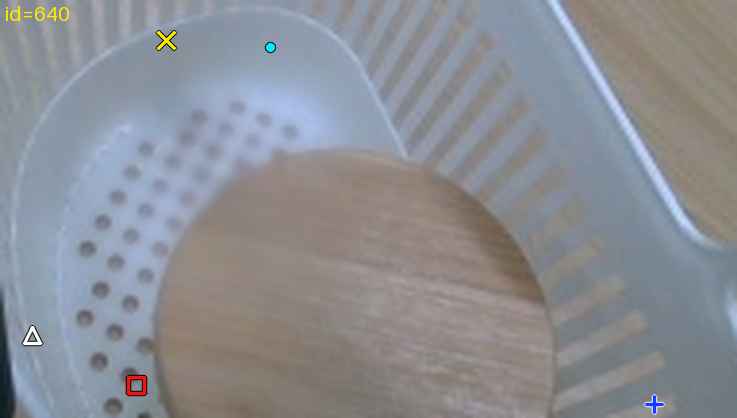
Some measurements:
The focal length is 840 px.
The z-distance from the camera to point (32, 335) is 8 inches.
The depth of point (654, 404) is 6 inches.
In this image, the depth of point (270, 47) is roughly 9 inches.
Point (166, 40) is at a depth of 9 inches.
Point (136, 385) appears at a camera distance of 8 inches.
